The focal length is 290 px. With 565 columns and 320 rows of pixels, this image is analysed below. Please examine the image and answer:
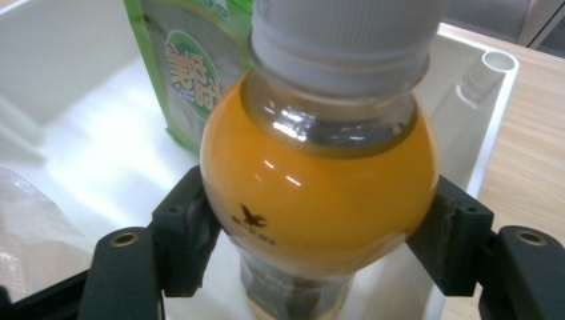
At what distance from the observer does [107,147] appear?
0.739ft

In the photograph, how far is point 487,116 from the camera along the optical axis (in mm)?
144

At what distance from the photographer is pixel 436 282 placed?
3.14 inches

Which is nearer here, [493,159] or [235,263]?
[235,263]

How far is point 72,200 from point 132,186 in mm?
41

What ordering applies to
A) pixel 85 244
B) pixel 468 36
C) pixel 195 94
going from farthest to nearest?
pixel 468 36 → pixel 85 244 → pixel 195 94

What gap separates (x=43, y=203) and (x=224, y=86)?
5.79 inches

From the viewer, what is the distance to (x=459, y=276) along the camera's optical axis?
0.07 meters

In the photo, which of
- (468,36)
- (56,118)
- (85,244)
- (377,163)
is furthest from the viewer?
(468,36)

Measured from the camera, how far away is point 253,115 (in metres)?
0.06

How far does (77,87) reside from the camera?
24.3cm

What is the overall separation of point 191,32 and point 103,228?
14.4 cm

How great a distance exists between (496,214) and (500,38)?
1571mm

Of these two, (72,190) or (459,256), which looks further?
(72,190)

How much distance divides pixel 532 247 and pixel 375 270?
4.89 inches

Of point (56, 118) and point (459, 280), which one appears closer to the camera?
point (459, 280)

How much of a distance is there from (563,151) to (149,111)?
13.18 inches

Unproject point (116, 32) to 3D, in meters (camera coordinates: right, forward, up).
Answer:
(-0.144, 0.251, 0.113)

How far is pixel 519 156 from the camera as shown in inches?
8.79

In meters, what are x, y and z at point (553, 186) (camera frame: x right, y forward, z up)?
(0.199, 0.210, -0.018)

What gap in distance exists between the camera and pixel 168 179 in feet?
0.69

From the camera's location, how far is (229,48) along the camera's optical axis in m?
0.11

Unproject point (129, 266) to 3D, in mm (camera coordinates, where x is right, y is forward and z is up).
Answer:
(-30, 57, -21)
